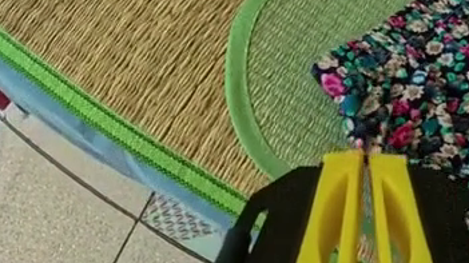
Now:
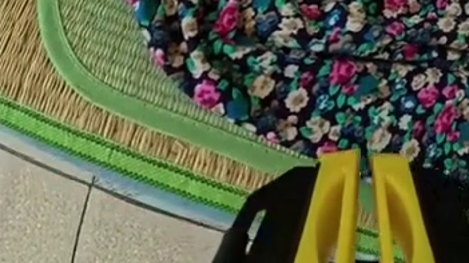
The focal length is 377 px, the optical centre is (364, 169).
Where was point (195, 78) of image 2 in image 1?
hidden
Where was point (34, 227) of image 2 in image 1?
[68, 247]
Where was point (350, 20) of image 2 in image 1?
out of view
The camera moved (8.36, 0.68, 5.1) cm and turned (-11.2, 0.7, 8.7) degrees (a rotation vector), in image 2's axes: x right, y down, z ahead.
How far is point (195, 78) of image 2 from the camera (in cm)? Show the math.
Match in image 1: hidden, so can't triangulate
Depth ≈ 17.0 cm
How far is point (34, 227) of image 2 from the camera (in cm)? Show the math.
Match in image 1: (68, 247)
Lens distortion: too large to triangulate
Depth ≈ 56.8 cm
